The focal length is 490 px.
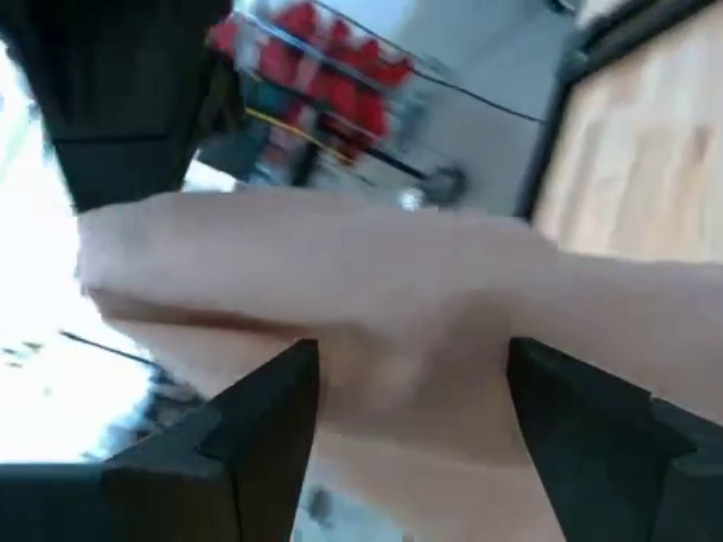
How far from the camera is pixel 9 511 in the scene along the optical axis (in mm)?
35

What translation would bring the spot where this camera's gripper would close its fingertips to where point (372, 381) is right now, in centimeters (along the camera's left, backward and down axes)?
(0.9, -0.5, 0.6)

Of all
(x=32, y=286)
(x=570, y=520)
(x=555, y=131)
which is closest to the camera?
(x=570, y=520)

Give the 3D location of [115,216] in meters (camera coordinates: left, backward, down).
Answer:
(0.060, -0.119, -0.013)

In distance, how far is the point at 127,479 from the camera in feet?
0.125

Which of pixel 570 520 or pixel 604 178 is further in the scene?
pixel 604 178

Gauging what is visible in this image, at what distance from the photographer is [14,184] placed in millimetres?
3362

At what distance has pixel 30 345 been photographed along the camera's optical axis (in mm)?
3519

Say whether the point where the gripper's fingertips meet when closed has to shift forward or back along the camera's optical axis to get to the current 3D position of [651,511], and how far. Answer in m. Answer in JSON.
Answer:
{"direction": "back", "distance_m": 0.049}

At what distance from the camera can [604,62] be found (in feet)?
1.912

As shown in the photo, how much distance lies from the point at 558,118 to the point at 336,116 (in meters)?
2.883

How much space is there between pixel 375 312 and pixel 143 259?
0.185ft

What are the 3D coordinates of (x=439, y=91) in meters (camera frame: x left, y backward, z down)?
(-0.723, -4.538, -1.675)

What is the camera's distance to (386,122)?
458.6 centimetres

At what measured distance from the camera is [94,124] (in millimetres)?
118

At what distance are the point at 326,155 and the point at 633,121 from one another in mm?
2726

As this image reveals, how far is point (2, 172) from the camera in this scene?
3.331 m

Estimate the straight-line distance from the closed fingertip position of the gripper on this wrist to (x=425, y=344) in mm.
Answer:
5

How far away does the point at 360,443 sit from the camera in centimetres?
12.1

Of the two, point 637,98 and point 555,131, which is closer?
point 637,98

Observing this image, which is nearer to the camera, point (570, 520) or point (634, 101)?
point (570, 520)

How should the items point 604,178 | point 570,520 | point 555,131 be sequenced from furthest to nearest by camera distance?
point 555,131
point 604,178
point 570,520

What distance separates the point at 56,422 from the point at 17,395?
337 millimetres

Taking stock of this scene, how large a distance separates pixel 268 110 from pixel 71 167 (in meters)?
2.971

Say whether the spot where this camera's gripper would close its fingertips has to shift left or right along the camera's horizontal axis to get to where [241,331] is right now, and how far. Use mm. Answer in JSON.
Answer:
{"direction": "left", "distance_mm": 41}

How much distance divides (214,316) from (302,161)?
296.5 cm

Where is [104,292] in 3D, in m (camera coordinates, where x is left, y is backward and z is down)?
(0.061, -0.117, 0.005)
